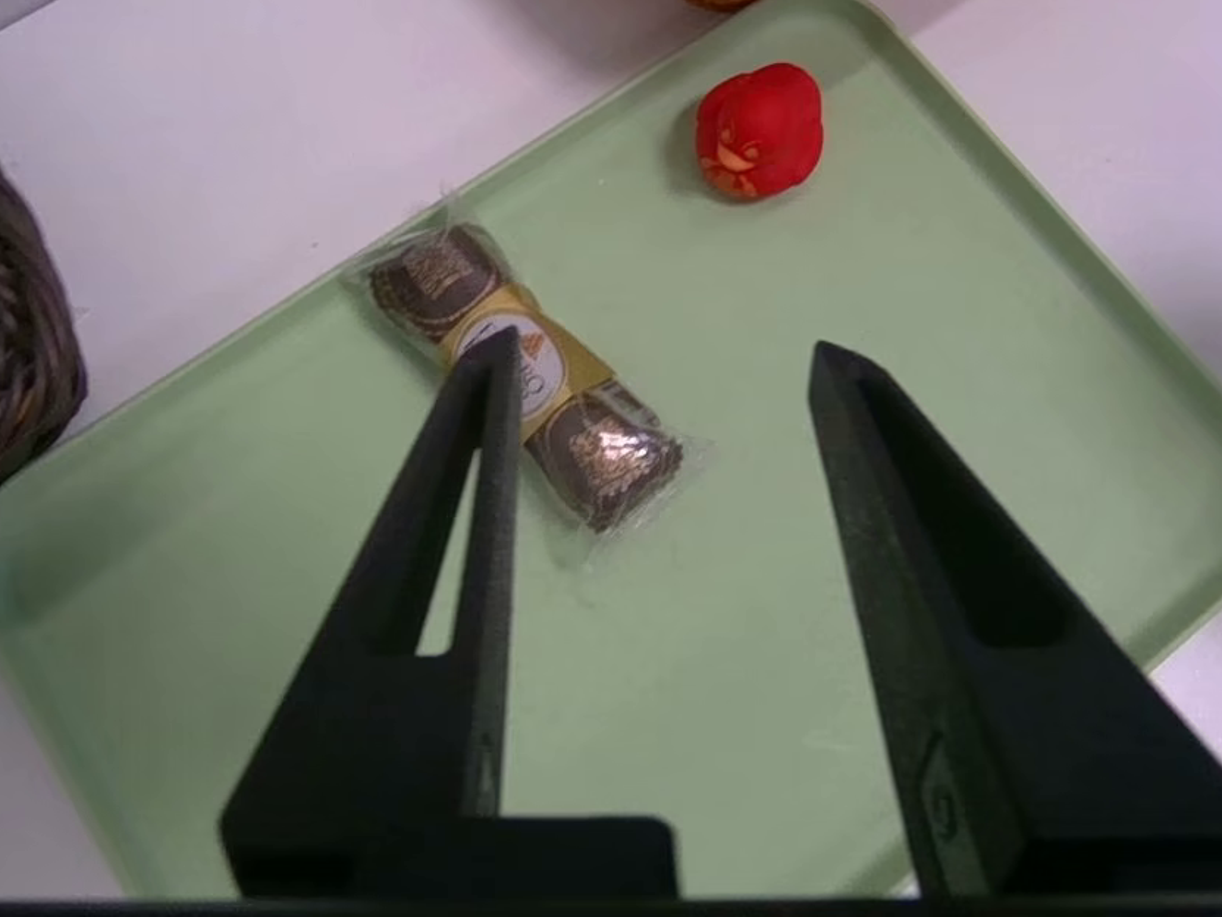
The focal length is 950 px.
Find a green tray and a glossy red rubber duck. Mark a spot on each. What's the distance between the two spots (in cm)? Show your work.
Green tray: at (160, 547), depth ~ 31.4 cm
Glossy red rubber duck: at (761, 110), depth ~ 32.5 cm
Offset in the image plane ~ 25.1 cm
Depth offset = 32.5 - 31.4 = 1.1 cm
Total distance = sqrt(offset in the image plane**2 + depth offset**2) = sqrt(25.1**2 + 1.1**2) = 25.1 cm
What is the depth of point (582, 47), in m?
0.37
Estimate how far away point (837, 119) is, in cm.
36.0
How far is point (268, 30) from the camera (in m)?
0.37
